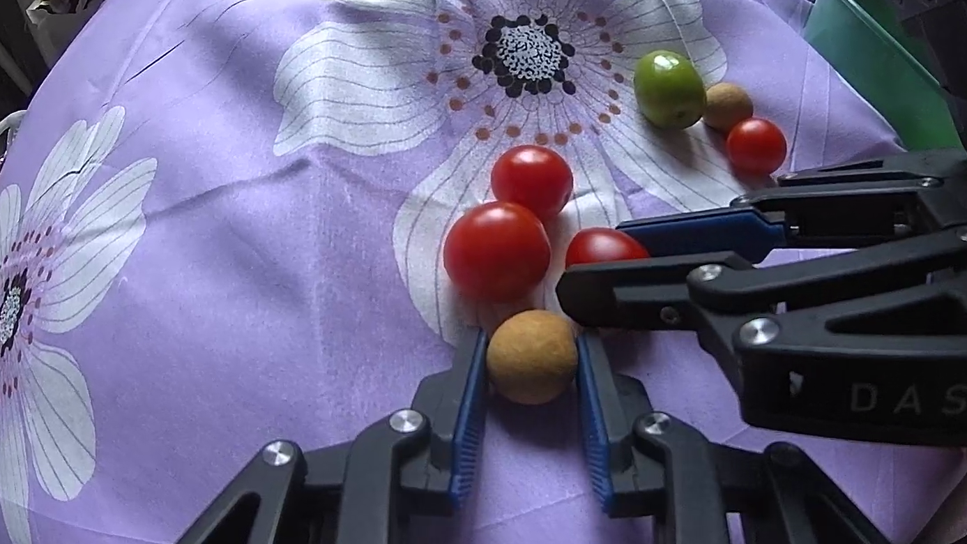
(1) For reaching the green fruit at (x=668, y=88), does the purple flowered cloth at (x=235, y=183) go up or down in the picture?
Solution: up
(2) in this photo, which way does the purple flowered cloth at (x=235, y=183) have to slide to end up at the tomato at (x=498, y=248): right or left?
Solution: right
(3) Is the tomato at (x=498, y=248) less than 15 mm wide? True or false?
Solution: false
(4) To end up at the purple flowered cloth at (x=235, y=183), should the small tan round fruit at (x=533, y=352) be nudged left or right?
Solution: left
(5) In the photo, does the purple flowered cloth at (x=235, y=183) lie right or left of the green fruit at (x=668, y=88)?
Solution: left
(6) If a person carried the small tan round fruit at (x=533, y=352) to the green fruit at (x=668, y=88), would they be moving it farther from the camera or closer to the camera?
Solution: farther
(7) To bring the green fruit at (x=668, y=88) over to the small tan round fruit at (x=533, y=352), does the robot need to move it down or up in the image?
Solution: down
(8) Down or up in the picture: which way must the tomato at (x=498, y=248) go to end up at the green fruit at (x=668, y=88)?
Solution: up
